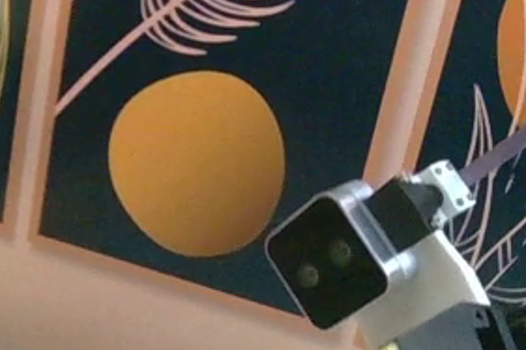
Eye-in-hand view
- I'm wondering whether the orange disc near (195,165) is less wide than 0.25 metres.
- yep
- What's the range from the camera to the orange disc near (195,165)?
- 70.6 centimetres
